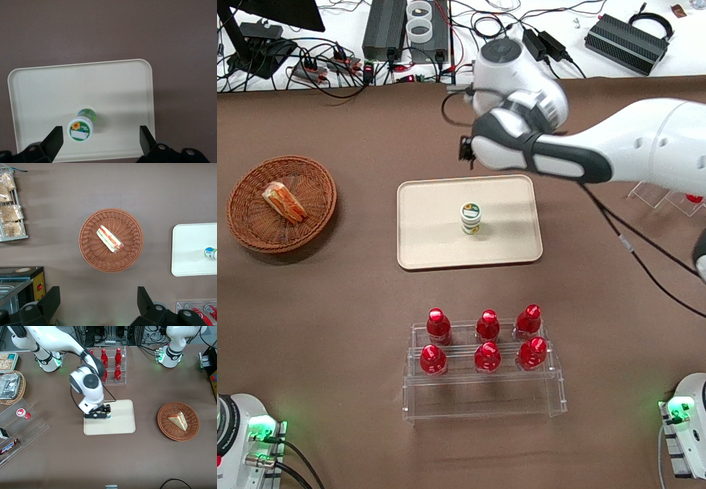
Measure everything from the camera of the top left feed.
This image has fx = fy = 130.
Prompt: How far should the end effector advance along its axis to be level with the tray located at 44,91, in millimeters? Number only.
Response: 199

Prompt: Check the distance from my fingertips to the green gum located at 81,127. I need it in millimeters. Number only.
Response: 138

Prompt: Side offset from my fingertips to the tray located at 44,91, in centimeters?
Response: left: 16.9

